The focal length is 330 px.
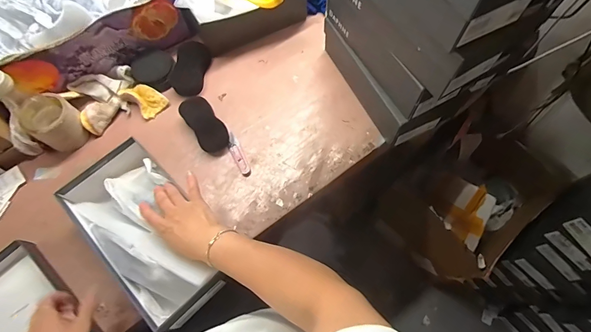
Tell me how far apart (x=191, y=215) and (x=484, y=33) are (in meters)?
0.466

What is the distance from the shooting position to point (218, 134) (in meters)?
0.686

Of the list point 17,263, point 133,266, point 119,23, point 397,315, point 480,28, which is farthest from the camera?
point 397,315

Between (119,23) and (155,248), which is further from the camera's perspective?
(119,23)

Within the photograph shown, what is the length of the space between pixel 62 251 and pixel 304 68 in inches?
24.00

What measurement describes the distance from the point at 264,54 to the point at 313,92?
0.160 meters

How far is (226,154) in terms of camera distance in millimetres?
680

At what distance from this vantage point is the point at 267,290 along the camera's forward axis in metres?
0.403

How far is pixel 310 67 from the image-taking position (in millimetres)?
760

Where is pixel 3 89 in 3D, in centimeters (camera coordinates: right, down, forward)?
(-46.6, -12.3, 55.4)

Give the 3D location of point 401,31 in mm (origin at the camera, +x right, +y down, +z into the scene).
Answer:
(164, -207, 505)

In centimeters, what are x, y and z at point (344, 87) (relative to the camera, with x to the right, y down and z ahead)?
(10.9, -17.4, 73.1)

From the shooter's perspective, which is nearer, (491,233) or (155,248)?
(155,248)

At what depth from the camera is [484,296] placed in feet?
3.858

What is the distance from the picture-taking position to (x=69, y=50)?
25.75 inches

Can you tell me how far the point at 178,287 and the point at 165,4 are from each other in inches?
22.20

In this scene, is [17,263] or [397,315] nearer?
[17,263]

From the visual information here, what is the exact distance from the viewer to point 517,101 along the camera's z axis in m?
0.885

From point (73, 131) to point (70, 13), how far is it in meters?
0.213

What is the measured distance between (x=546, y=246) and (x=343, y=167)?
537 millimetres

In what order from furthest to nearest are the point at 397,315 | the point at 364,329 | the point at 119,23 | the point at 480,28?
1. the point at 397,315
2. the point at 119,23
3. the point at 480,28
4. the point at 364,329

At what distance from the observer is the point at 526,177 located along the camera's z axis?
109.8 cm

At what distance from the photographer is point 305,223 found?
2.139ft
